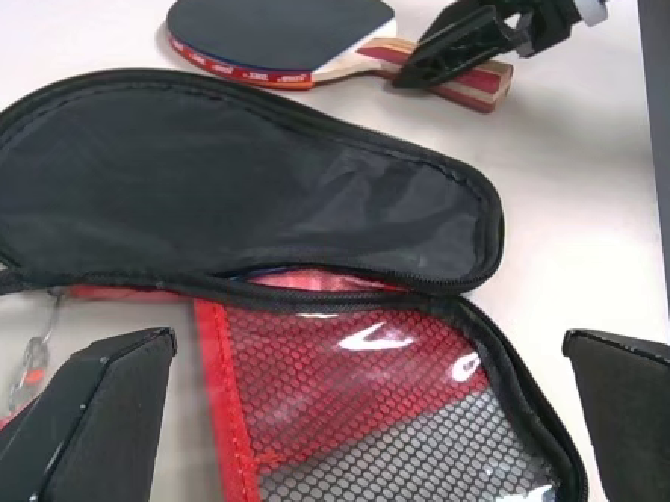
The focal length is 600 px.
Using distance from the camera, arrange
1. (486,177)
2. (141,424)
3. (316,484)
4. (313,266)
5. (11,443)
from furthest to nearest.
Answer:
(486,177), (313,266), (316,484), (141,424), (11,443)

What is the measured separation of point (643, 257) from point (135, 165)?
0.256m

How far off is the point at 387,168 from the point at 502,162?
70mm

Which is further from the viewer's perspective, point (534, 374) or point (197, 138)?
point (197, 138)

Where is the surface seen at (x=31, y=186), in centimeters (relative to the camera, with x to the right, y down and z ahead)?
(-14.7, -3.1, 28.7)

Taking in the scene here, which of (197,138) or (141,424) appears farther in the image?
(197,138)

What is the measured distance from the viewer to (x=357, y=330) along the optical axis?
0.235m

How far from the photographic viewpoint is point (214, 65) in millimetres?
402

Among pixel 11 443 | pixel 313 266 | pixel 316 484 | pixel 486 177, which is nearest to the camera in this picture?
pixel 11 443

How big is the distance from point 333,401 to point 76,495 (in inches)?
6.12

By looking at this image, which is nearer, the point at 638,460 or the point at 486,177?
the point at 638,460

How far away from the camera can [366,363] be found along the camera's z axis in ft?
0.741

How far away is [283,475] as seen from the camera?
0.604 ft

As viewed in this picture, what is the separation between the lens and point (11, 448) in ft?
0.201

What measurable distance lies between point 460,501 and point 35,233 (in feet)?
0.684

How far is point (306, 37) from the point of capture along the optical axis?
432 mm

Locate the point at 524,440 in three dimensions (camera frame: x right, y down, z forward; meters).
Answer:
(0.067, 0.068, 0.208)

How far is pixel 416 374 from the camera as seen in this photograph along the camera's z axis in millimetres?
225

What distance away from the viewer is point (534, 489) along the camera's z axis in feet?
0.637

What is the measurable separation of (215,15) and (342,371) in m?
0.332

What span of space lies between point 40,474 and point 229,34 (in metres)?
0.415

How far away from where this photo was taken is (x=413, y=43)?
413 mm

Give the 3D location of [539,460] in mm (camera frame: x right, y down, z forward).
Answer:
(71, 73, 202)
